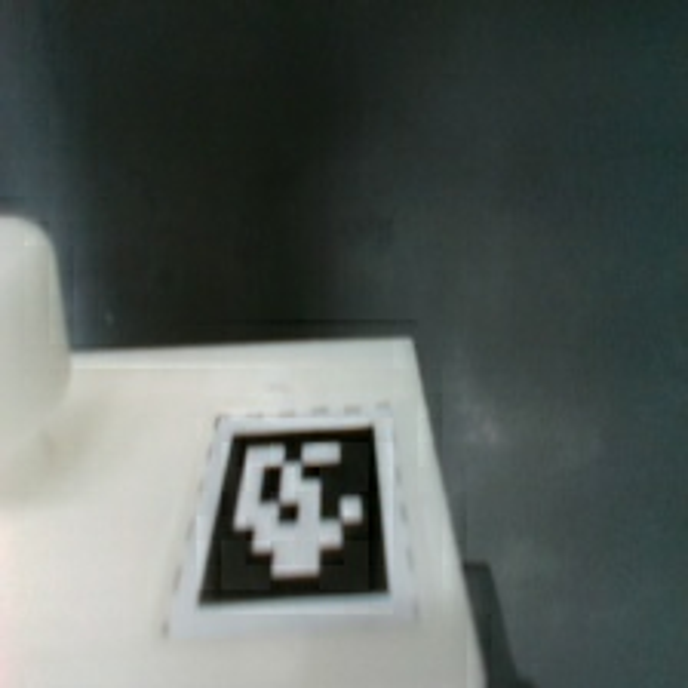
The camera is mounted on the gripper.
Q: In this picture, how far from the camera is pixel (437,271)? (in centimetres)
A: 13.4 centimetres or so.
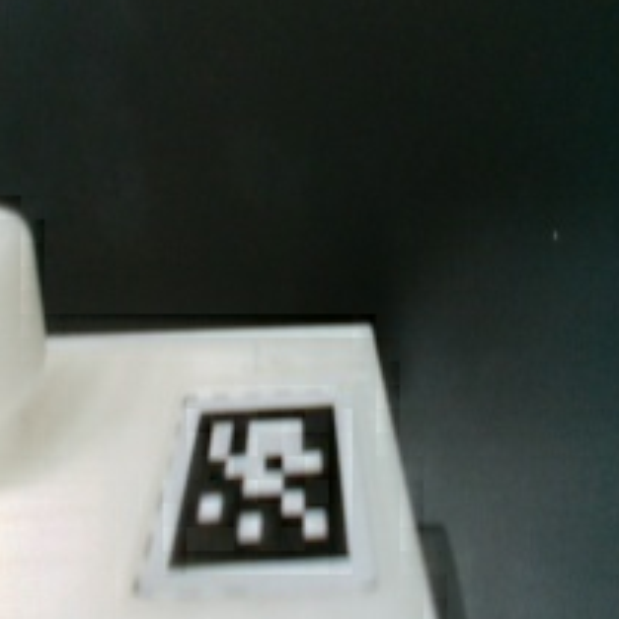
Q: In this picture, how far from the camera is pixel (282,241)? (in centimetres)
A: 9.9 centimetres or so.
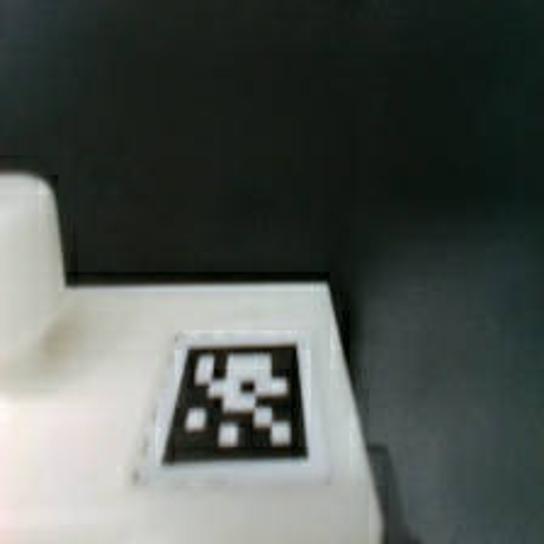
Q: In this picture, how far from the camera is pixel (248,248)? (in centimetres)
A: 8.9 centimetres or so.
